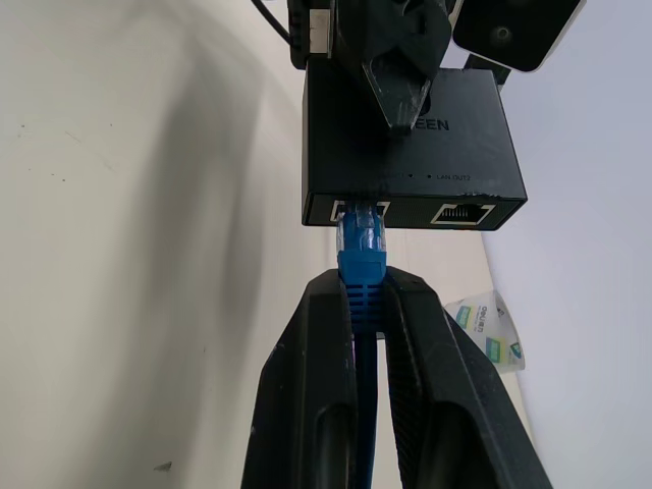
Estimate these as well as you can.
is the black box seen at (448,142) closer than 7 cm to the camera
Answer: No
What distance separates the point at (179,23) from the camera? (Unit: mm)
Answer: 238 mm
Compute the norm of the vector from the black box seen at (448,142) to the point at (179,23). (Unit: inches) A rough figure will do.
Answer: 8 in
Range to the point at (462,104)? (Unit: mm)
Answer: 116 mm
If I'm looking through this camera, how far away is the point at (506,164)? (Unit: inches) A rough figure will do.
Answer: 4 in
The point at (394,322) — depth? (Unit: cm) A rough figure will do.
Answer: 8 cm
